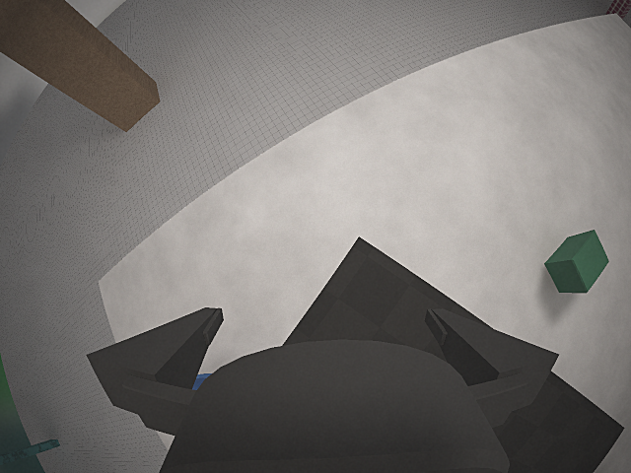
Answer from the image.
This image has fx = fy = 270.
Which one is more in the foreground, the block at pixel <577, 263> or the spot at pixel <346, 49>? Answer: block at pixel <577, 263>
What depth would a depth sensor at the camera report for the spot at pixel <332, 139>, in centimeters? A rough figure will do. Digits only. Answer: 22
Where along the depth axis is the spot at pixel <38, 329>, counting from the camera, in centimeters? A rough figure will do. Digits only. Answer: 123
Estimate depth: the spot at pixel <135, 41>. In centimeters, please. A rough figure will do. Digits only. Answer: 148
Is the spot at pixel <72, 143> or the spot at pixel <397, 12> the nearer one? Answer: spot at pixel <397, 12>
